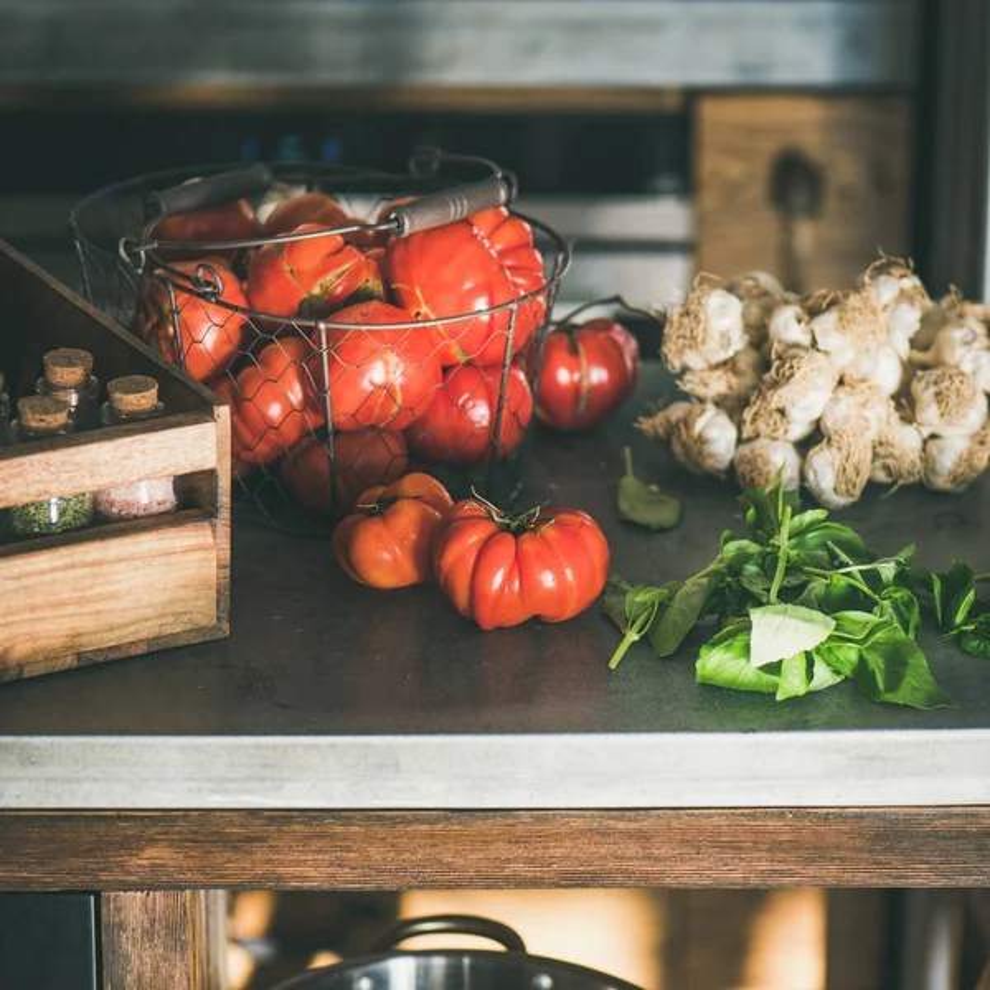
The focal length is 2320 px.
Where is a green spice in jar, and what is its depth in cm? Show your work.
Pixel: (61, 505)
Edges: (40, 396), (51, 532)
Apparent span = sqrt((51 - 40)^2 + (532 - 396)^2) = 136 px
Physical span ≈ 6.9 cm
Distance = focal length * physical span / apparent span = 2320 * 6.9 / 136 = 117.7 cm
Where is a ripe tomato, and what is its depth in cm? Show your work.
Pixel: (520, 563)
Edges: (434, 560), (608, 566)
Apparent span = sqrt((608 - 434)^2 + (566 - 560)^2) = 174 px
Physical span ≈ 9.3 cm
Distance = focal length * physical span / apparent span = 2320 * 9.3 / 174 = 124.0 cm
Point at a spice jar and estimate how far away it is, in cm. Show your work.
Pixel: (134, 494)
Edges: (131, 375), (137, 518)
Apparent span = sqrt((137 - 131)^2 + (518 - 375)^2) = 143 px
Physical span ≈ 7.4 cm
Distance = focal length * physical span / apparent span = 2320 * 7.4 / 143 = 120.1 cm
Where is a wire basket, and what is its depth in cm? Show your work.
Pixel: (334, 319)
Edges: (71, 230), (532, 383)
Apparent span = sqrt((532 - 71)^2 + (383 - 230)^2) = 486 px
Physical span ≈ 28.6 cm
Distance = focal length * physical span / apparent span = 2320 * 28.6 / 486 = 136.5 cm
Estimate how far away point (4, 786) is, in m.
1.162
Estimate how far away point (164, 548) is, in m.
1.201
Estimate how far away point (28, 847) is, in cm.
117.3
